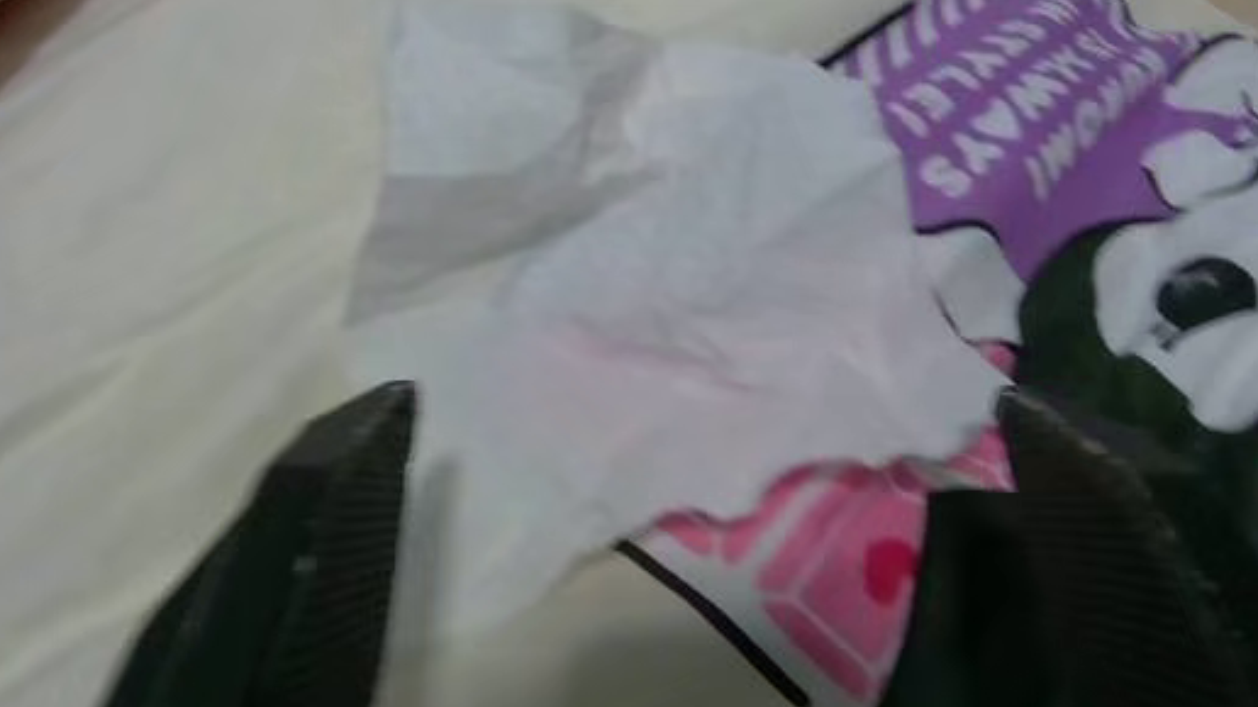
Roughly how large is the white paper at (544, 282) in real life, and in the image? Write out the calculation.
Real size ≈ 9.2 cm
Opposite edges: (351, 354), (893, 153)
Apparent size = √((893 - 351)² + (354 - 153)²) = 578 px
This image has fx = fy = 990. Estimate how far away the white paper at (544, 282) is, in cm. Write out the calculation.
Distance = focal length · real size / apparent size = 990 · 9.2 / 578 = 15.8 cm
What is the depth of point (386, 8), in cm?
19.4
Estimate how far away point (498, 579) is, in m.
0.133
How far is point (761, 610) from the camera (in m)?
0.131
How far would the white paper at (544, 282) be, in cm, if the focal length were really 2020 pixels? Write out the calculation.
Distance = focal length · real size / apparent size = 2020 · 9.2 / 578 = 32.2 cm
